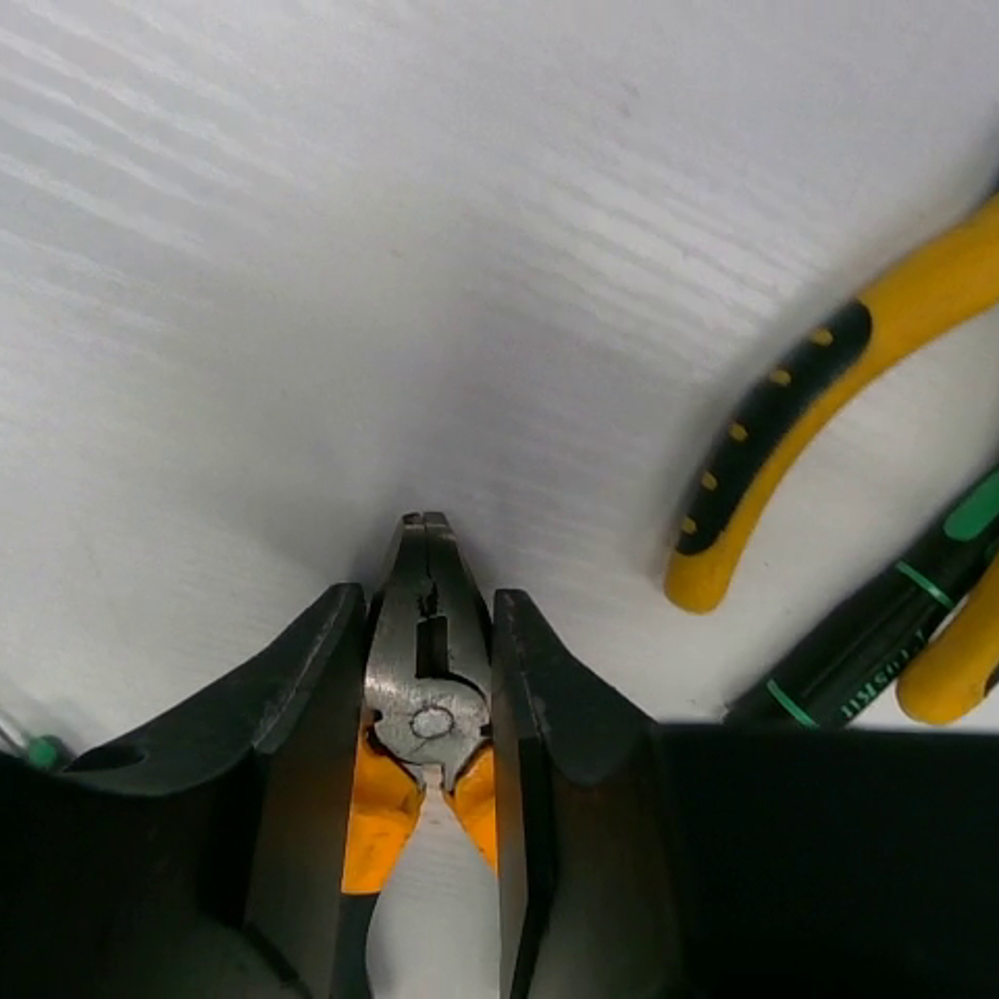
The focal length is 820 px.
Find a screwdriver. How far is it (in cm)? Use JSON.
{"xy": [843, 664], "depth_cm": 15.7}
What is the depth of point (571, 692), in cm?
9.4
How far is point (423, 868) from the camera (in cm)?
18.3
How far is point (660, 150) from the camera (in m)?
0.123
